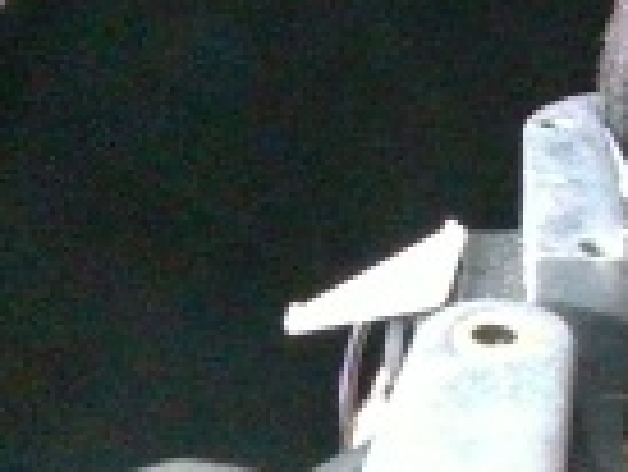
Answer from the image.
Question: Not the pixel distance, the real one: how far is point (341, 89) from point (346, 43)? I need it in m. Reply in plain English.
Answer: Around 0.06 m.

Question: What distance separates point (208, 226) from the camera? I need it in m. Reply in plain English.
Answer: It's 1.39 m away.

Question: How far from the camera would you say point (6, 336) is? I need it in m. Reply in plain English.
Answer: Around 1.34 m.

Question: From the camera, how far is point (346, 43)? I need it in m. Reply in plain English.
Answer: I'd estimate 1.40 m.

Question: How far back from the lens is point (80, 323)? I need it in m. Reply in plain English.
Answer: The camera is 1.37 m from point (80, 323).

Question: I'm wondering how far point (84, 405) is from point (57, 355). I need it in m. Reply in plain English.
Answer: Around 0.08 m, point to point.

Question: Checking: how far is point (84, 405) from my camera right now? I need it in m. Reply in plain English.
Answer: About 1.39 m from the camera.

